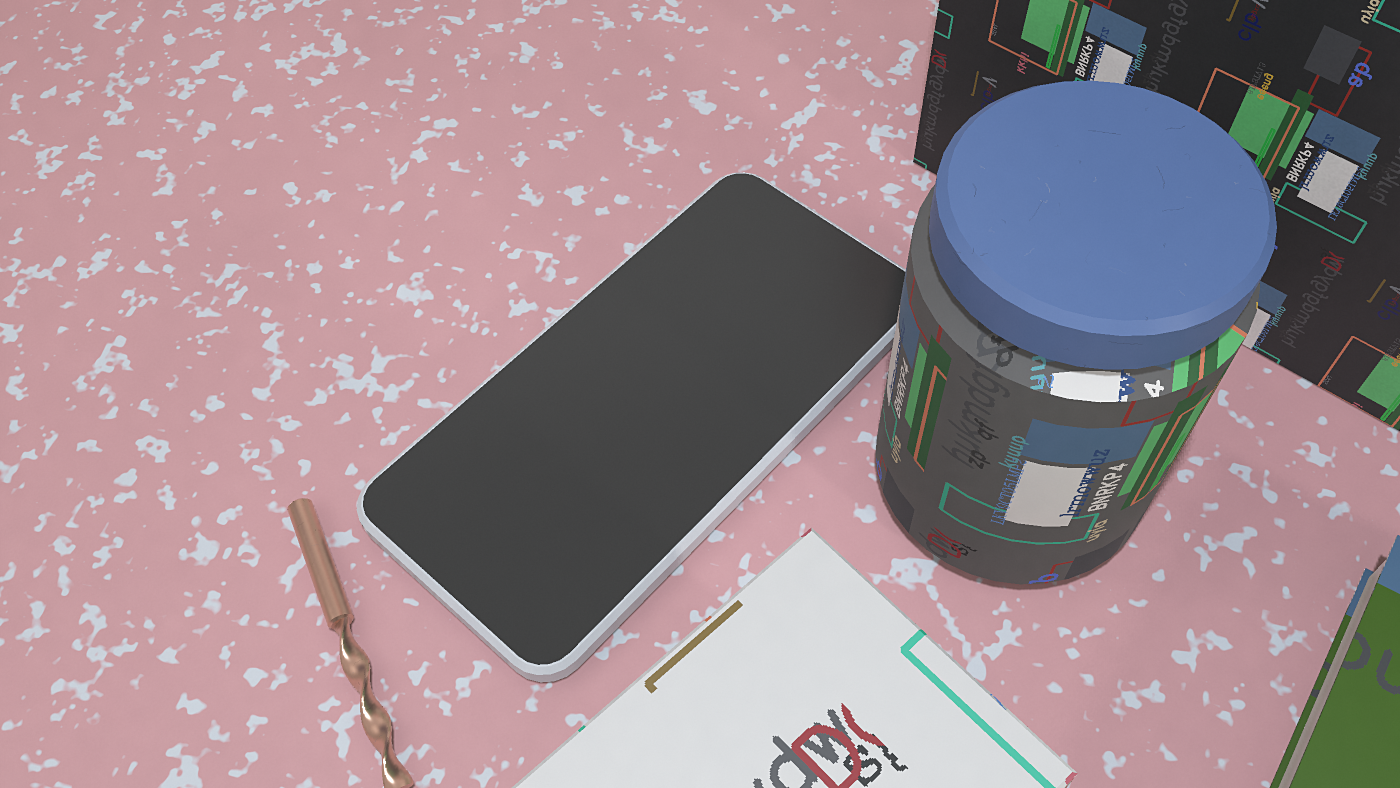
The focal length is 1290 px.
- Okay, the phone at (635, 423) versus the surface at (875, 166): which one's closer to the camera?
- The phone at (635, 423).
- Looking at this photo, what's the depth of the surface at (566, 5)?
- About 0.444 metres.
- camera to the jar at (1065, 323) longer than camera to the surface at (893, 52)? True or false?
- False.
- Tell me the depth offset from the surface at (483, 531) to the surface at (528, 69).
- About 0.101 metres.
- Is the surface at (1323, 296) nearer to the camera than the surface at (222, 275), or the other way round?
- The surface at (1323, 296).
- Let me check the distance from the jar at (1065, 323) to the phone at (635, 423).
- About 0.139 metres.
- Give the 3D distance separating the surface at (893, 52) and the surface at (483, 531).
- About 0.215 metres.
